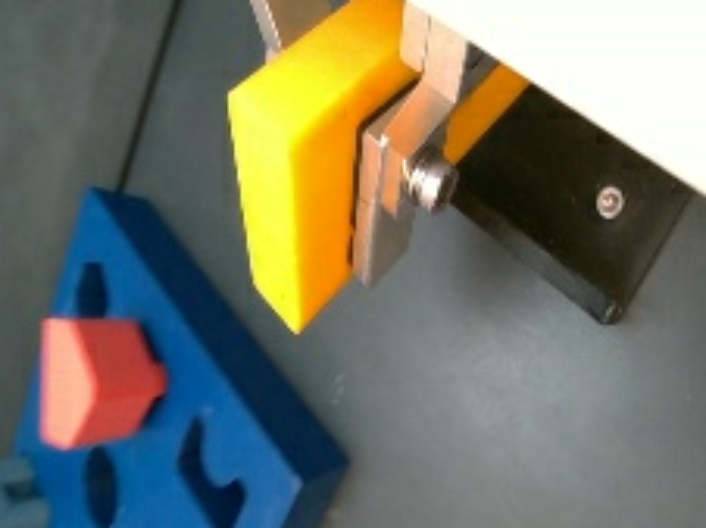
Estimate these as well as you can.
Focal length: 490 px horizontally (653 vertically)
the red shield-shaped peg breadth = 2.7 inches.
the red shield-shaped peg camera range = 10.0 inches.
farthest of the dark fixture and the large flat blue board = The large flat blue board.
